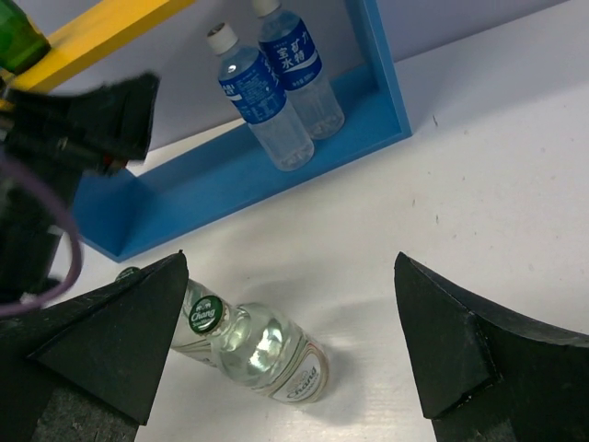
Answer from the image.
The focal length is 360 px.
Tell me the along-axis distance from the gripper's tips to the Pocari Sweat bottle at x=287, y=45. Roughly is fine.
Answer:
0.35 m
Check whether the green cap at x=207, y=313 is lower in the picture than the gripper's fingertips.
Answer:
Yes
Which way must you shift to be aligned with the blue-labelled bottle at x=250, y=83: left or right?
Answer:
Left
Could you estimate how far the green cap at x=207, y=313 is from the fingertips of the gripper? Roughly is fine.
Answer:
0.12 m
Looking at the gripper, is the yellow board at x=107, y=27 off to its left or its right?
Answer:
Left
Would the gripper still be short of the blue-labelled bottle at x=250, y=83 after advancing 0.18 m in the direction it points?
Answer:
Yes
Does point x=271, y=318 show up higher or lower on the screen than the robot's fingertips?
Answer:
Lower
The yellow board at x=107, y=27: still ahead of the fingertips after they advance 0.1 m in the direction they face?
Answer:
Yes
